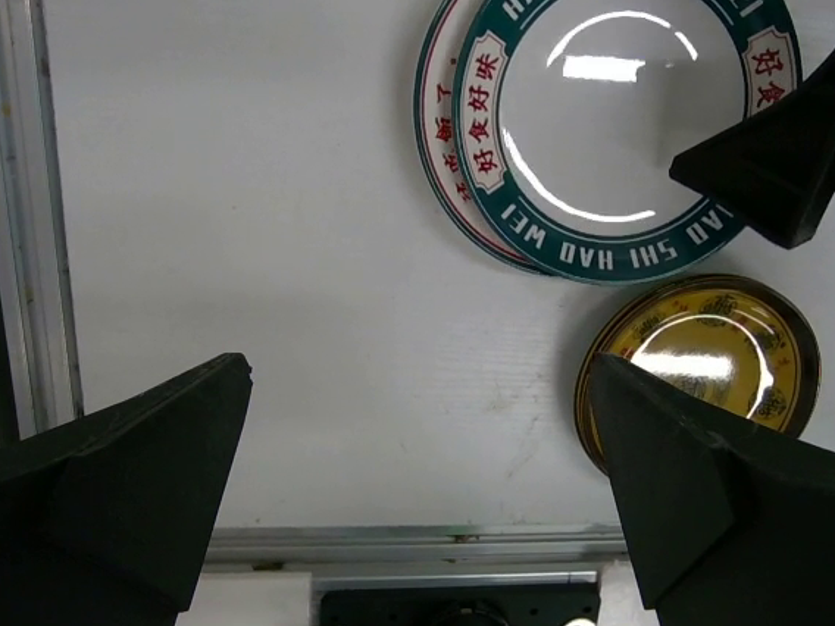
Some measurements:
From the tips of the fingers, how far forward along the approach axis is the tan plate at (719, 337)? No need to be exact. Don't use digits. One hundred twenty-two millimetres.
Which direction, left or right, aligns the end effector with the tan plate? Right.
